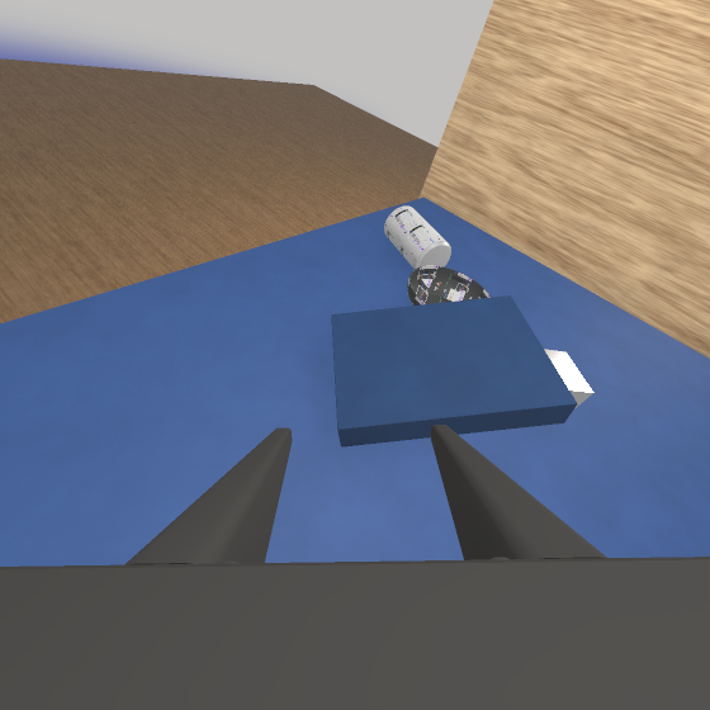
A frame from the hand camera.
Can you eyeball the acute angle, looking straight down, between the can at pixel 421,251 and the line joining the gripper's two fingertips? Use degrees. 66°
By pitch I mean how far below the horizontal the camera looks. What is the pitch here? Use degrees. 44°
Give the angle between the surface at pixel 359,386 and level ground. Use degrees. 18°
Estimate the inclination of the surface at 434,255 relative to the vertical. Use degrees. 1°
